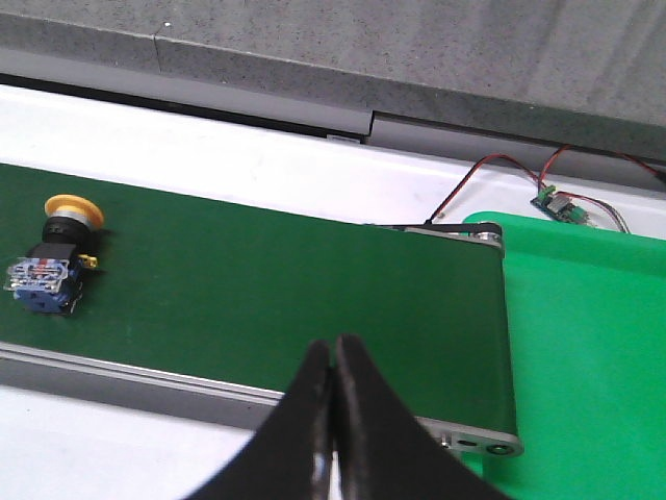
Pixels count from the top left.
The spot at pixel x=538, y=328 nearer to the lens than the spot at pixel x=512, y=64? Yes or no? Yes.
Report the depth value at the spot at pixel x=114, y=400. ~14.0 inches.
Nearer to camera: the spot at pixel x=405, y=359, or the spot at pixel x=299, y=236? The spot at pixel x=405, y=359.
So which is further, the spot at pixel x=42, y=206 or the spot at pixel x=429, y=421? The spot at pixel x=42, y=206.
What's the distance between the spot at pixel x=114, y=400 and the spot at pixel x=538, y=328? ~13.2 inches.
